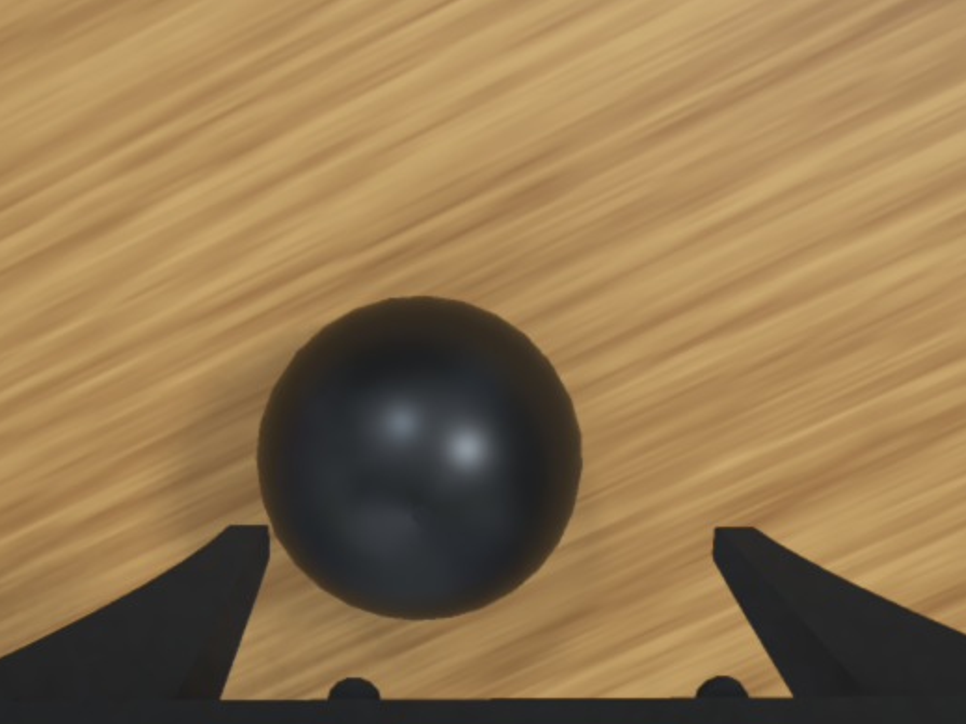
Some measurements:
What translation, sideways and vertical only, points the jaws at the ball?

left 1.2cm; up 0.9cm

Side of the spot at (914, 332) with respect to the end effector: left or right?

right

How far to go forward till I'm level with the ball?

1.5cm

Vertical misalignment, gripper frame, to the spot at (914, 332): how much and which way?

up 1.9cm

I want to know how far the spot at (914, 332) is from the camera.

23.8cm

